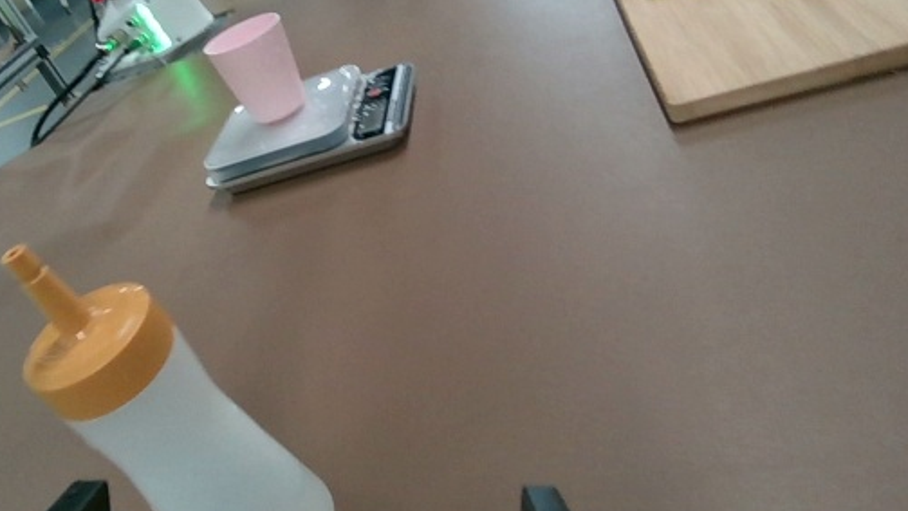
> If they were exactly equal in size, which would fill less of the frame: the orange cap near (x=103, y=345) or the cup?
The cup
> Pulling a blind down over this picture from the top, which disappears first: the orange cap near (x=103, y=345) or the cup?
The cup
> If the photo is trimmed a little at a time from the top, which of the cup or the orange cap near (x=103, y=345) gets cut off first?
The cup
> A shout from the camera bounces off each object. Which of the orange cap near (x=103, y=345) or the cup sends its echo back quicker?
The orange cap
